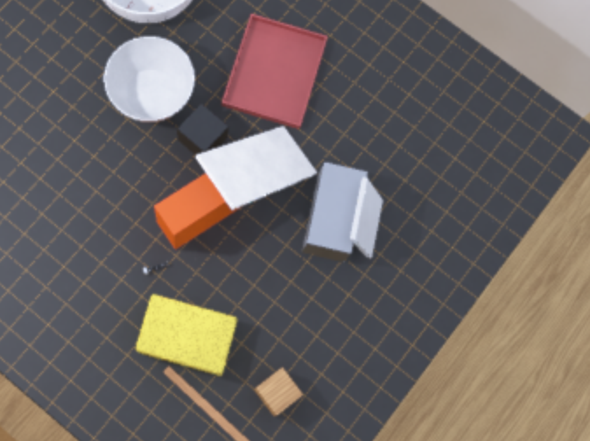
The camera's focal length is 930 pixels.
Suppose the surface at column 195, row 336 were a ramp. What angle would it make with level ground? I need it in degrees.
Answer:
0
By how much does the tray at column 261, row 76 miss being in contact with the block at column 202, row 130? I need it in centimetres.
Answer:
3
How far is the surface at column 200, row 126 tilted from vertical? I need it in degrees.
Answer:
90
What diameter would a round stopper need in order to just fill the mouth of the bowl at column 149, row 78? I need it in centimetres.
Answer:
11
